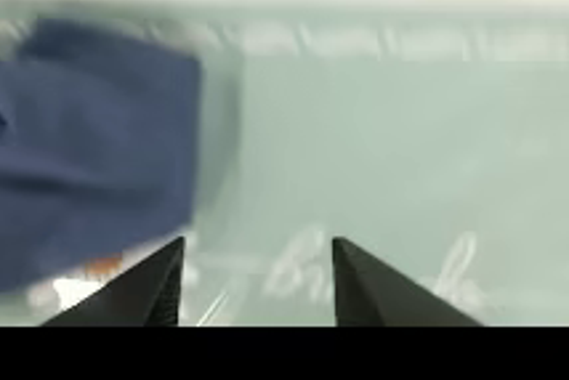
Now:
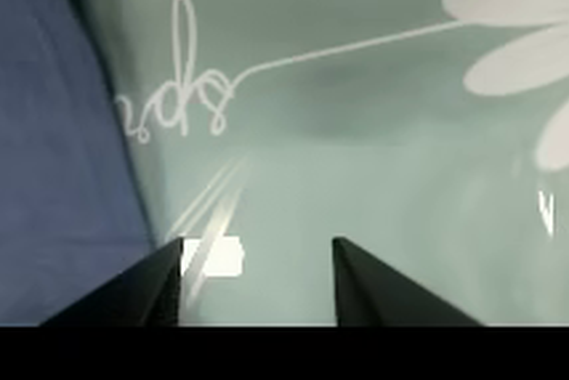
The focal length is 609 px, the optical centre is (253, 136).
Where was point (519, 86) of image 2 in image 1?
out of view
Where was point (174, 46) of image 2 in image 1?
[438, 257]
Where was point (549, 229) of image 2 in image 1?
out of view
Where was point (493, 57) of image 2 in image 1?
out of view
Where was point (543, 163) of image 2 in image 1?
out of view
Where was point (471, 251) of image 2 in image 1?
out of view
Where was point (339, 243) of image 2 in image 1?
on the gripper
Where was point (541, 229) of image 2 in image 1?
out of view
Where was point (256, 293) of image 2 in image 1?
out of view
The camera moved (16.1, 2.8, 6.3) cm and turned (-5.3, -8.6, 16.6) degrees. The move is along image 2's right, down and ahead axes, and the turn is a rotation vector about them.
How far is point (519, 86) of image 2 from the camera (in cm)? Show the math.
In image 1: out of view, so can't triangulate
Depth by eye: about 16.9 cm
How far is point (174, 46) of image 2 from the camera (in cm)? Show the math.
In image 1: (438, 257)
Lens distortion: small
Without the rotation = (438, 257) rotated by (5.3, 8.6, -16.6) degrees = (561, 132)
Shift in x = 561 - 174 = 387 px
Pixels from centre = 561 - 253 = 308 px
Depth = (focal length * move right - pixels from centre * move ahead) / shift = (609 * 16.1 - 308 * 6.3) / 387 = (9804.9 - 1940.4) / 387 = 7864.5 / 387 = 20.3 cm
